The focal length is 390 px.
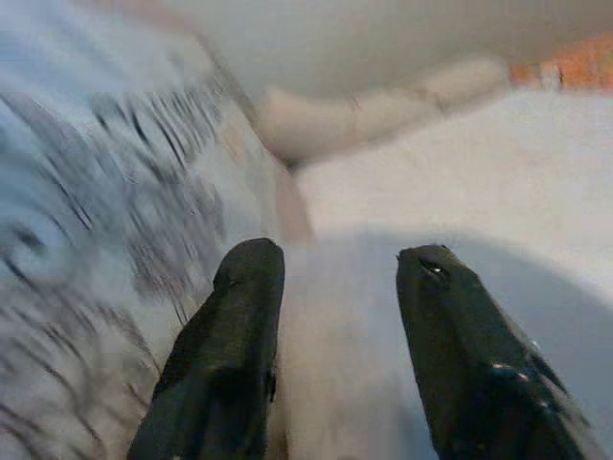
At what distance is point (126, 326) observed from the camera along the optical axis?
0.147 metres

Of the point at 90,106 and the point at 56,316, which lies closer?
the point at 56,316

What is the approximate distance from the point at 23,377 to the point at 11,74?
12.7cm

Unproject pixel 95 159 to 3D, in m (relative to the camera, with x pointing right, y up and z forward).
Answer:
(-0.101, 0.034, 0.181)

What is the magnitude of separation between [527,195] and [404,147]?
37.6 centimetres

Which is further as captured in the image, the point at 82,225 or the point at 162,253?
the point at 162,253

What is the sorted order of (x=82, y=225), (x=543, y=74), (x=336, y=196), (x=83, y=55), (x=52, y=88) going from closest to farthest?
(x=82, y=225) < (x=52, y=88) < (x=83, y=55) < (x=336, y=196) < (x=543, y=74)

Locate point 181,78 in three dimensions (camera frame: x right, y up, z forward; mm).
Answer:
(-145, 170, 430)

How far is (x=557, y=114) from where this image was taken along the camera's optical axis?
0.826m

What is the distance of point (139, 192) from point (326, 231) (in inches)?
19.28

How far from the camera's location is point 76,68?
21.5 centimetres

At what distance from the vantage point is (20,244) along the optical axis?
121 millimetres

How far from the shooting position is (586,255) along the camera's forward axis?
433 millimetres

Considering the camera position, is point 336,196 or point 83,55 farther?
point 336,196

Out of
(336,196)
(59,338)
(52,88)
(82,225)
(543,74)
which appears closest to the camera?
(59,338)

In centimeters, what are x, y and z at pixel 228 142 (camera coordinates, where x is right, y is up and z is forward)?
(-10.2, 10.9, 47.4)

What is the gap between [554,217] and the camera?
0.515 metres

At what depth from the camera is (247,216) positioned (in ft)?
1.114

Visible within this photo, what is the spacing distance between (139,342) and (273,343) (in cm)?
9.9

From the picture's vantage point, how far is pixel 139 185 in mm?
208

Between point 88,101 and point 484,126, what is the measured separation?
866 mm

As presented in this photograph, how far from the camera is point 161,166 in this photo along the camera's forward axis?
250mm

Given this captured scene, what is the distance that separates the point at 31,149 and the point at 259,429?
14.0 centimetres
